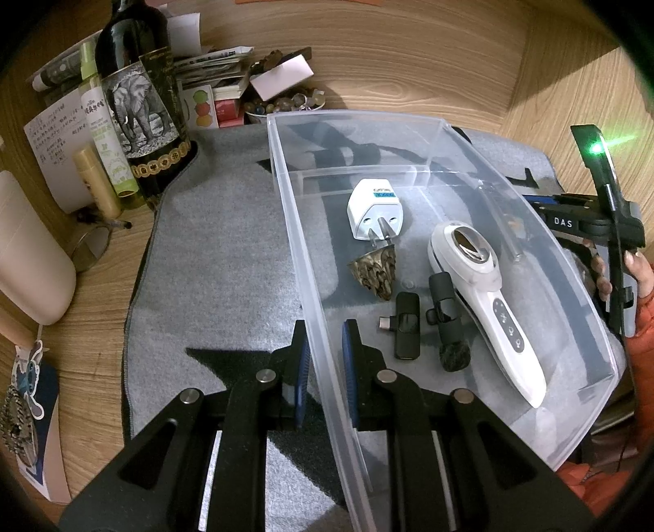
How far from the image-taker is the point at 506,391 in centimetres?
12.4

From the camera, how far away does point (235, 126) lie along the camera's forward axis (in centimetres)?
24.4

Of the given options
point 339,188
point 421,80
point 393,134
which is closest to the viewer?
point 393,134

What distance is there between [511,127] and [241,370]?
62.2 cm

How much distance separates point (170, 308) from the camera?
0.152 m

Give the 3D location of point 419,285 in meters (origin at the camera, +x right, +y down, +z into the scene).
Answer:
(0.067, 0.015, 0.174)

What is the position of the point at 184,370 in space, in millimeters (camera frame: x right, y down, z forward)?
(-88, 66, 128)

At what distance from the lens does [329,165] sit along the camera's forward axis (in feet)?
0.692

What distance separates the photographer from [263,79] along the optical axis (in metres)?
0.235

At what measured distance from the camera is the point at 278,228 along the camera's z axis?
0.652 feet

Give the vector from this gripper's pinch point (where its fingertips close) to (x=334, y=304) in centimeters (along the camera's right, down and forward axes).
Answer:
(0.5, -0.8, 3.2)

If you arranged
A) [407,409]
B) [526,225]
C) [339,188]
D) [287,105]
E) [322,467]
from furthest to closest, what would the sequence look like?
[287,105], [339,188], [526,225], [322,467], [407,409]

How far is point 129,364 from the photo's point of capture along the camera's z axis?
0.123 meters

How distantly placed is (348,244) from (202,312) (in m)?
0.118

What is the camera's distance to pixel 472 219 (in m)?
0.190

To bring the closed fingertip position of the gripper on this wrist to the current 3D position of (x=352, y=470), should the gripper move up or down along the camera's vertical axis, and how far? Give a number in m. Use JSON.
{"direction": "down", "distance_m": 0.024}

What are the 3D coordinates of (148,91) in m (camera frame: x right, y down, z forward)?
(-0.143, -0.139, 0.126)

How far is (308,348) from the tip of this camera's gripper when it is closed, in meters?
0.037

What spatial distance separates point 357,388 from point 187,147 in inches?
9.75

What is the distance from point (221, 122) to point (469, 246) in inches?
11.13

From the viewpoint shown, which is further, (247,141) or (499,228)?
(247,141)

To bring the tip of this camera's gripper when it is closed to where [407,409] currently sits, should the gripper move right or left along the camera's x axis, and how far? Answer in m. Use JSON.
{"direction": "right", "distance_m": 0.023}

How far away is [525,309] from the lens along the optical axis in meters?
0.163

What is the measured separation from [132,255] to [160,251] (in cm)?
5.0

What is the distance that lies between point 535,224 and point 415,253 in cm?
9.8

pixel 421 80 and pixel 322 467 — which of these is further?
pixel 421 80

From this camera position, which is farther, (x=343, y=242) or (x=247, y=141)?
(x=247, y=141)
